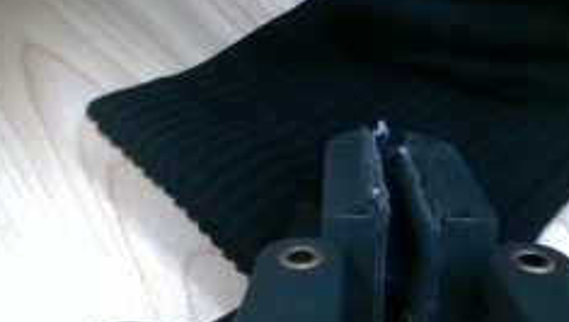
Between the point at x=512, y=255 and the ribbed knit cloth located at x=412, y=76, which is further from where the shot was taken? The ribbed knit cloth located at x=412, y=76.
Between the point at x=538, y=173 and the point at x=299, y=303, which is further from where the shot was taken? The point at x=538, y=173.
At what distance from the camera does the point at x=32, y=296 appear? About 11.2 centimetres.
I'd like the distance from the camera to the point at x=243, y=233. About 9.7 centimetres.
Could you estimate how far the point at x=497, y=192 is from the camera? About 9.8 centimetres.
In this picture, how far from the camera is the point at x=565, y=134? About 10.5 centimetres.
